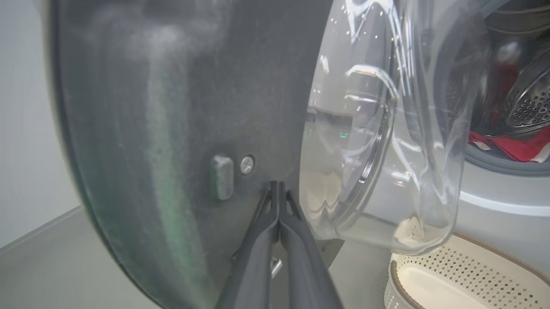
Query: At what distance from the camera does the surface at (478, 230) appear? Round it.
Result: ~17 in
Query: Length of the straight line joining the surface at (484, 143) and the surface at (489, 221)? Round it.
Result: ~7 in
Query: depth from camera for the surface at (484, 143)
Round it.
Result: ~15 in
Query: Work out how far the surface at (489, 221) is from the camera's viewpoint. Round it.
Result: ~16 in
Query: Is distance camera to the surface at (499, 107) smaller than 25 in?
Result: Yes
Query: So which is further, the surface at (119, 293) or the surface at (486, 131)?
Result: The surface at (119, 293)
Query: What's the distance to the surface at (500, 153) from the camera position? Round it.
Result: ~14 in
Query: How far would I have to move to get from the surface at (119, 293) to the surface at (500, 153) in a straight line? Round it.
Result: ~32 in
